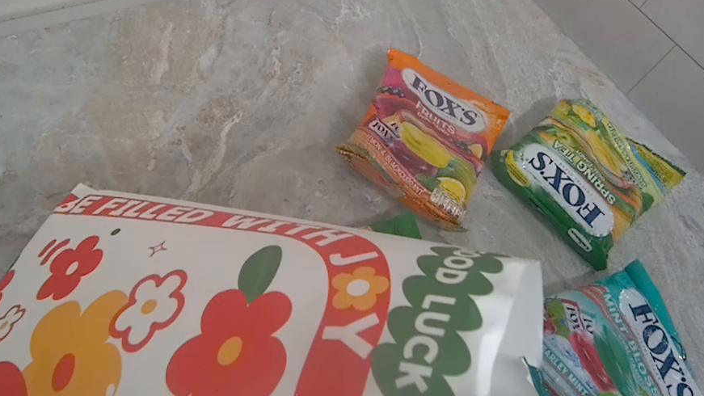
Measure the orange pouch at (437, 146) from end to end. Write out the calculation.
Physical size ≈ 12.3 cm
Opposite edges: (367, 109), (481, 169)
Size in pixels = sqrt((481 - 367)^2 + (169 - 109)^2) = 129 px
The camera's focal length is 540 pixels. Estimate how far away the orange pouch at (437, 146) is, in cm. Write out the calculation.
Distance = focal length * physical size / size in pixels = 540 * 12.3 / 129 = 51.5 cm
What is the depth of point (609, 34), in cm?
71.5
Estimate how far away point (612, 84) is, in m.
0.659
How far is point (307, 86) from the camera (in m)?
0.545
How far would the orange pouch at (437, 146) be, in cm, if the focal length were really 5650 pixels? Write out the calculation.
Distance = focal length * physical size / size in pixels = 5650 * 12.3 / 129 = 538.7 cm
